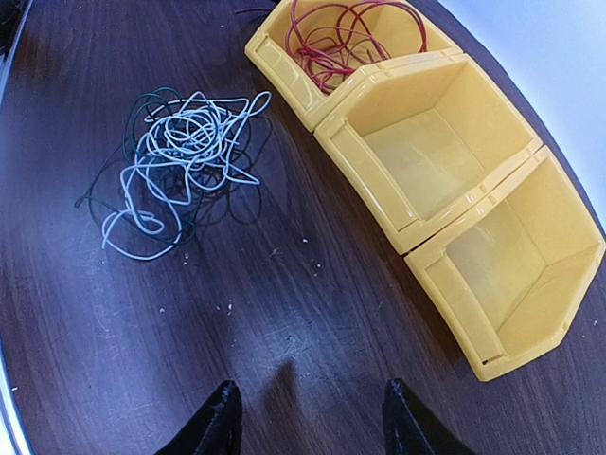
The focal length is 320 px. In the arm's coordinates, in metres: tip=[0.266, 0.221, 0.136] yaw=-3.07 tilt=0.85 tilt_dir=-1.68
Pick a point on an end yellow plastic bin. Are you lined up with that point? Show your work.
End yellow plastic bin: at (507, 272)
Going straight down, the gripper lands at: (276, 377)
Error right in the picture ≈ 0.220 m
Error up in the picture ≈ 0.077 m
Picture right, in the arm's axes = (cos(yaw), sin(yaw)) = (cos(-3.07), sin(-3.07)) = (-0.997, -0.072)
Picture up, in the arm's axes = (-sin(yaw), cos(yaw)) = (0.072, -0.997)
Move = error right × picture right + error up × picture up = 0.220 × (-0.997, -0.072) + 0.077 × (0.072, -0.997) = (-0.214, -0.093) m
New position = tip + move = (0.266, 0.221) + (-0.214, -0.093) = (0.052, 0.128) m
Length of the move = √((-0.214)² + (-0.093)²) = 0.233 m
Lined up (within 0.02 m)? 0.233 ≥ 0.02, so no
